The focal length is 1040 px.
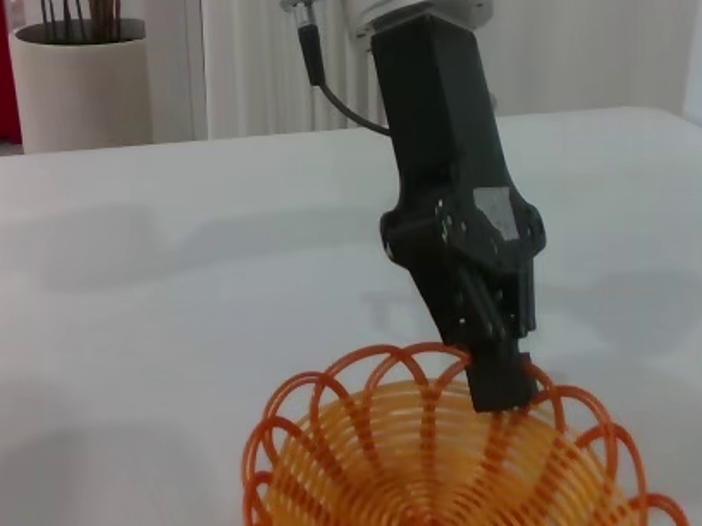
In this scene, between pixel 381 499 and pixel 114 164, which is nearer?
pixel 381 499

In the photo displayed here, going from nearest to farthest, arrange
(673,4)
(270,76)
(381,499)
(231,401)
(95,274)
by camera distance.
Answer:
(381,499) < (231,401) < (95,274) < (673,4) < (270,76)

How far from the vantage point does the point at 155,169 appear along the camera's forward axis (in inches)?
29.31

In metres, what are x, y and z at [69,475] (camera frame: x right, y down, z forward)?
(-0.107, 0.081, 0.404)

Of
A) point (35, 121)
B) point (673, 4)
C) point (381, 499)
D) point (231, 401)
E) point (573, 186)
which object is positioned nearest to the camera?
point (381, 499)

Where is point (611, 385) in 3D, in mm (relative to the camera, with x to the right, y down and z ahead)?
(113, 53, 460)

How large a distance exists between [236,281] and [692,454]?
0.836 ft

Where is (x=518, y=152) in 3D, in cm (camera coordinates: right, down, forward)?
(12.4, -8.2, 76.6)

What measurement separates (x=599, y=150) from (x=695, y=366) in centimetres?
32.4

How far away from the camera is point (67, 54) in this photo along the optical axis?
215.5 cm

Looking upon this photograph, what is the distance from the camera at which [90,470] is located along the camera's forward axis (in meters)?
0.406

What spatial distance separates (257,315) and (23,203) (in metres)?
0.236

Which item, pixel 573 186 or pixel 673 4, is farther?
pixel 673 4

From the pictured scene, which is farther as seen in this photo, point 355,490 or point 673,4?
point 673,4

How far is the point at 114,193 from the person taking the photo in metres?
0.695

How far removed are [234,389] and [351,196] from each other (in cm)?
25.1

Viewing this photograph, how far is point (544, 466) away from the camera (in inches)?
14.26

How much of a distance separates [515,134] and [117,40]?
162.1 cm

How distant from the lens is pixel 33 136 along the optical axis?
2280 mm

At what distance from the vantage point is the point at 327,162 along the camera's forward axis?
0.751m

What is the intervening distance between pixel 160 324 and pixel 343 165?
261 millimetres

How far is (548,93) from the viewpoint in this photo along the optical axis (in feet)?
4.032

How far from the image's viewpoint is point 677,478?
39.7 centimetres
